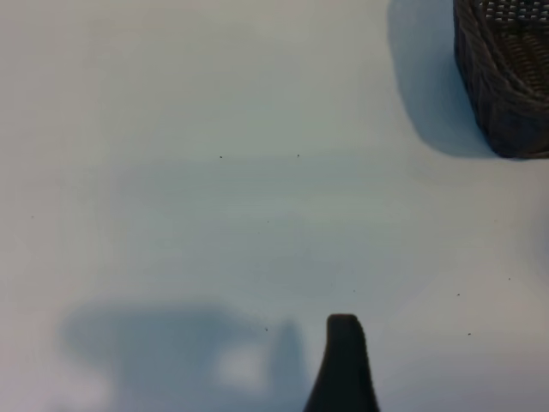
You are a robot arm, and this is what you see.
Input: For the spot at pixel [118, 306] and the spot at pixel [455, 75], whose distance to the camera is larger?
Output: spot at pixel [455, 75]
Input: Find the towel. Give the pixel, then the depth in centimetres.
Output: Towel not found.
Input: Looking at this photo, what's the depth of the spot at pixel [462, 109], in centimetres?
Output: 33.3
